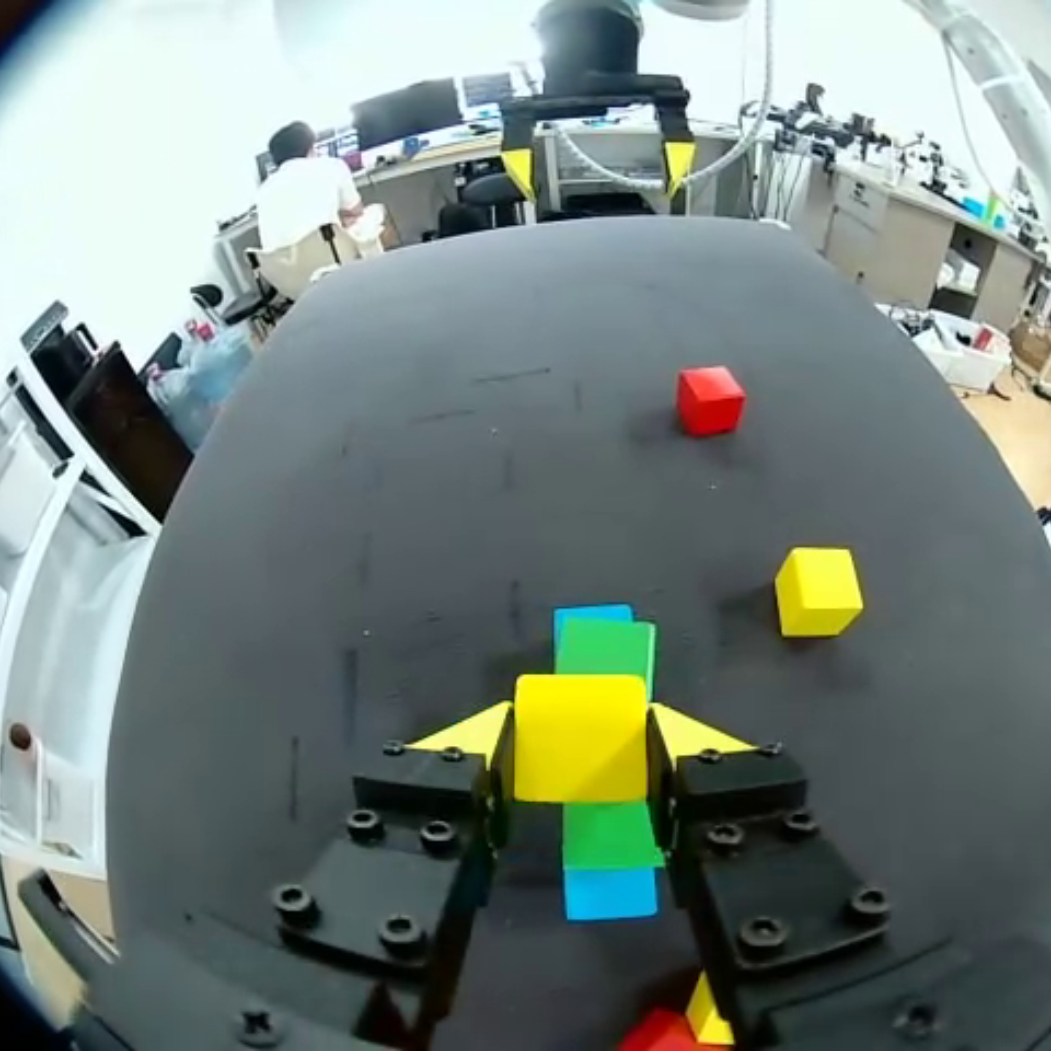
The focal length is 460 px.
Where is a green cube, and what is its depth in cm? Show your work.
Location: (594, 647)
Edge pixels: (557, 655), (653, 661)
Apparent size = √((653 - 557)² + (661 - 655)²) = 96 px
Actual size ≈ 3.0 cm
Distance from the camera = focal length · actual size / apparent size = 460 · 3.0 / 96 = 14.4 cm
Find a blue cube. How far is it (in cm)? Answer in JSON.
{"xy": [614, 892], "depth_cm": 11.8}
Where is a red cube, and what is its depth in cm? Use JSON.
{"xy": [712, 399], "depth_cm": 24.7}
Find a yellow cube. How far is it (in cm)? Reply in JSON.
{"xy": [817, 590], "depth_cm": 17.7}
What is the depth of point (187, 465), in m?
1.322
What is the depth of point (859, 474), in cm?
25.0
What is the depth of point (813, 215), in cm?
155.2
